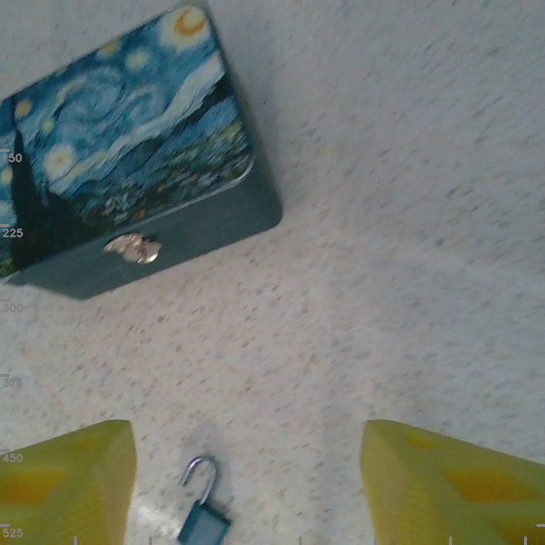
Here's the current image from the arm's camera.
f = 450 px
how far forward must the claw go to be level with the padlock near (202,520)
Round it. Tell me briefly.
4 inches.
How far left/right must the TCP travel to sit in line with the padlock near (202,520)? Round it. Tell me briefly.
Approximately 1 inch left.
